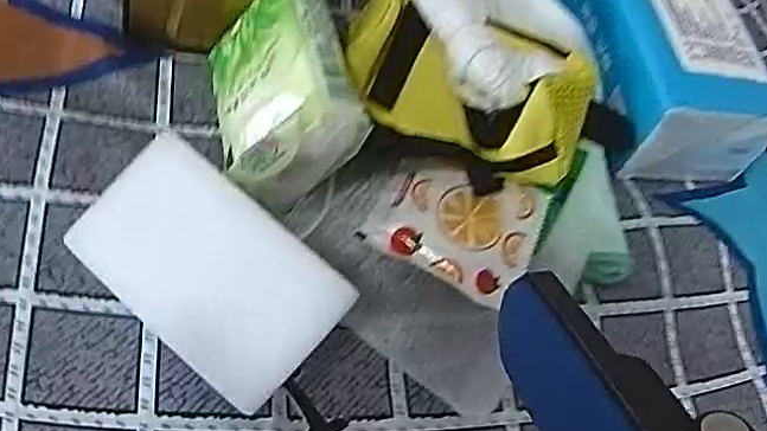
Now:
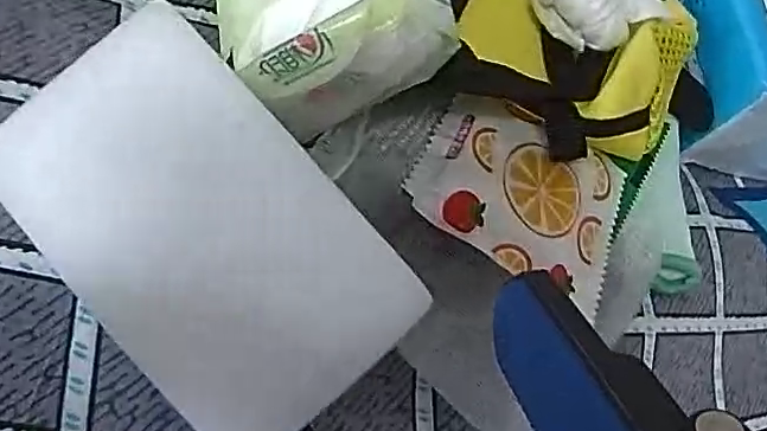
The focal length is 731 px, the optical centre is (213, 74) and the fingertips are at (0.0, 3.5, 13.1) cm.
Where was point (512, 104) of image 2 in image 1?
[445, 159]
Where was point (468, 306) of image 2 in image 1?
[418, 309]
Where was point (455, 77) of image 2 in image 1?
[393, 147]
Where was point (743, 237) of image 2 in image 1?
[689, 230]
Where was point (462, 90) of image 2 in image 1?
[406, 155]
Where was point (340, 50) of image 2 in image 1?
[288, 145]
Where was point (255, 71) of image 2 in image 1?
[239, 166]
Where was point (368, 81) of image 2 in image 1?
[315, 162]
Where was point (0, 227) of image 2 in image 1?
[89, 286]
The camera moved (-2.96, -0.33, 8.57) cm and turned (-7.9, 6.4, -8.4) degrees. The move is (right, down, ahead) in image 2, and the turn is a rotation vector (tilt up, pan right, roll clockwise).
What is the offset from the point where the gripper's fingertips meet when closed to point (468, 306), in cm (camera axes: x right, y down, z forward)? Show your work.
Match in image 1: (418, 309)
Lens distortion: noticeable, but triangulation still works here
Without the rotation = (418, 309) rotated by (7.9, -6.4, 8.4) degrees = (300, 218)
Shift in x = 300 - 468 = -168 px
Pixels from centre = 300 - 213 = 87 px
Depth = (focal length · move right - pixels from centre · move ahead) / shift = (731 · (-2.96) - 87 · 8.57) / (-168) = (-2163.76 - 745.59) / (-168) = -2909.35 / (-168) = 17.3 cm
Right of the camera ≈ 6.6 cm
Down from the camera ≈ 6.0 cm
From the fingertips = (right, down, depth) - fingertips = (6.6, 6.0, 17.3) - (0.0, 3.5, 13.1) = (6.6, 2.5, 4.2) cm
Would closing now pinch that exact spot? no
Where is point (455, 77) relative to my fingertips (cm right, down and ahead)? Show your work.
Match in image 1: (393, 147)
Lens distortion: small
Without the rotation = (393, 147) rotated by (7.9, -6.4, 8.4) degrees = (303, 65)
Shift in x = 303 - 455 = -152 px
Pixels from centre = 303 - 213 = 90 px
Depth = (focal length · move right - pixels from centre · move ahead) / shift = (731 · (-2.96) - 90 · 8.57) / (-152) = (-2163.76 - 771.3) / (-152) = -2935.06 / (-152) = 19.3 cm
Right of the camera ≈ 6.7 cm
Down from the camera ≈ 0.1 cm
From the fingertips = (right, down, depth) - fingertips = (6.7, 0.1, 19.3) - (0.0, 3.5, 13.1) = (6.7, -3.4, 6.2) cm
Would closing now pinch that exact spot? no
